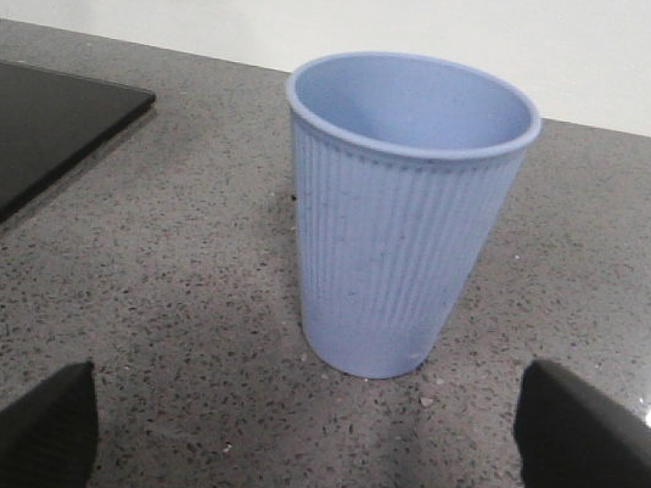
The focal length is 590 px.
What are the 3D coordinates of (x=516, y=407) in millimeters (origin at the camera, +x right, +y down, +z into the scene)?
(33, 28, 105)

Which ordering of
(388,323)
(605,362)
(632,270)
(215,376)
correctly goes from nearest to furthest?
(388,323) → (215,376) → (605,362) → (632,270)

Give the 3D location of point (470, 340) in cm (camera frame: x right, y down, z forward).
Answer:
(6.3, 4.2, 26.1)

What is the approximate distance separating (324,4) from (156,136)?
17.7cm

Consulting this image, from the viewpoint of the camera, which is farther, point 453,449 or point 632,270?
point 632,270

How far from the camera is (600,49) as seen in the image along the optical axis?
17.18 inches

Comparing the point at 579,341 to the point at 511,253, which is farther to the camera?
the point at 511,253

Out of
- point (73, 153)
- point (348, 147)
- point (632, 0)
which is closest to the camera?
point (348, 147)

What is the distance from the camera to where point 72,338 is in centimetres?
23.9

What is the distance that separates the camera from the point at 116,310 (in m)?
0.26

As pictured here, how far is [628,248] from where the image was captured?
33.4 cm

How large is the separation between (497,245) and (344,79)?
147mm

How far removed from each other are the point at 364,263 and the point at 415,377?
7.4 cm

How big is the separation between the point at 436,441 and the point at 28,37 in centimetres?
47.8

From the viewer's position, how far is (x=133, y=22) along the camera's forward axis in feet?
1.67

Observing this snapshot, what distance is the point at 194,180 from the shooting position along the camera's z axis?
0.35m

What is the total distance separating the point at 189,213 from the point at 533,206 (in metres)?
0.20

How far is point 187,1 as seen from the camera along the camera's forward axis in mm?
490

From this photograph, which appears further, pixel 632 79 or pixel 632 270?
pixel 632 79

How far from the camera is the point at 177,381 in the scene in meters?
0.23

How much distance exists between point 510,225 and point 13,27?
0.46m

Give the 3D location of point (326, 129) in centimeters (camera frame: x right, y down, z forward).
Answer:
(0.0, -3.3, 16.9)

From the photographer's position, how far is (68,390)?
0.320 feet
